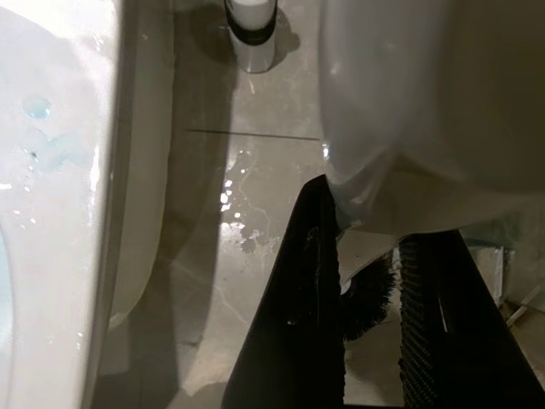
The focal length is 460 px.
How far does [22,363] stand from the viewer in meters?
0.301

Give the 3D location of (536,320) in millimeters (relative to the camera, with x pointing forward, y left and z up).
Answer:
(710, -436, -192)

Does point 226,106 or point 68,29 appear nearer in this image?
point 68,29

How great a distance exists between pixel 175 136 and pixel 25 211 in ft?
1.385

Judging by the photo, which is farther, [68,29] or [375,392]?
[375,392]

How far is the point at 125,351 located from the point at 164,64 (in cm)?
42.1

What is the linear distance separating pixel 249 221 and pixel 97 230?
41.7 cm

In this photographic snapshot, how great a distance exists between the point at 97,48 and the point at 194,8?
46.2cm

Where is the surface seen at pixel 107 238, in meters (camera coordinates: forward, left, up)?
(0.303, 0.104, -0.022)

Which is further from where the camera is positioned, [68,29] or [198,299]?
[198,299]

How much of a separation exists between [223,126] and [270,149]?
7.8cm

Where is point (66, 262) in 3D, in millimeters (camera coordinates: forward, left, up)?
(299, 127, -36)

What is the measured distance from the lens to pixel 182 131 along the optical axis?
27.82 inches

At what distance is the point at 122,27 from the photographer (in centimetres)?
29.8

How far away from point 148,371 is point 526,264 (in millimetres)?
618

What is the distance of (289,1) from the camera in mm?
719

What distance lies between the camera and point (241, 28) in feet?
1.787

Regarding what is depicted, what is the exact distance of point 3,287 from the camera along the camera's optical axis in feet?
1.527

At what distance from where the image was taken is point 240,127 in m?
0.711

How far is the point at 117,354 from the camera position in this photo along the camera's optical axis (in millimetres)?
700

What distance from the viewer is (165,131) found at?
678 millimetres
